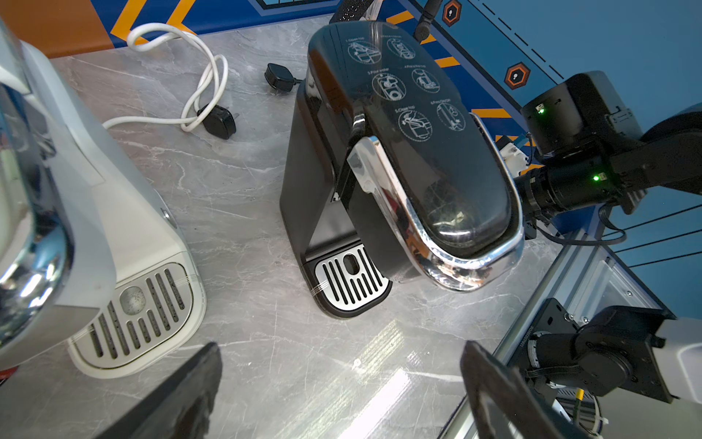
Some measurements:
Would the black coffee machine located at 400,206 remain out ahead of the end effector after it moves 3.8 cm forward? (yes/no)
Yes.
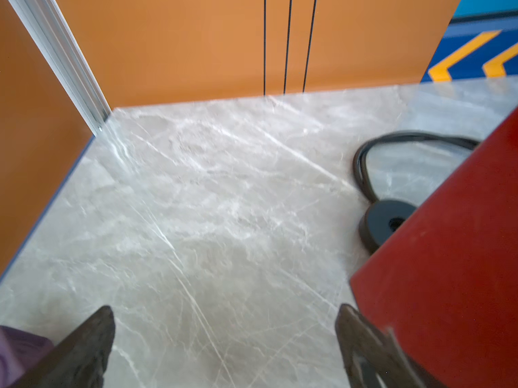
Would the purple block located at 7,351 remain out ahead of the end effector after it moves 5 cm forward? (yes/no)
No.
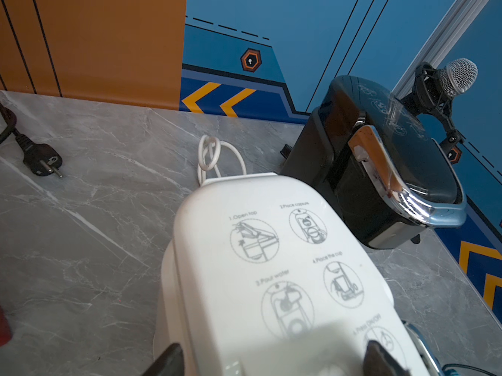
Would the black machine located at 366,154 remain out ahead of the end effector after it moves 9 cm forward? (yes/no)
Yes.
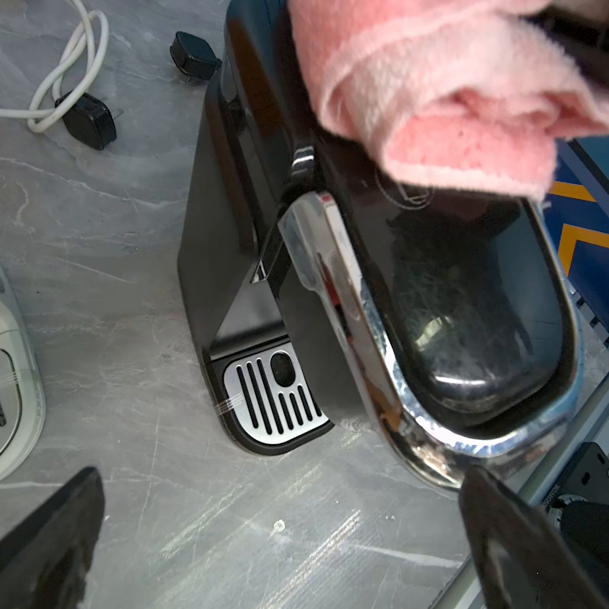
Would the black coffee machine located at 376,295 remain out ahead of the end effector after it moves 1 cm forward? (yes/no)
Yes.
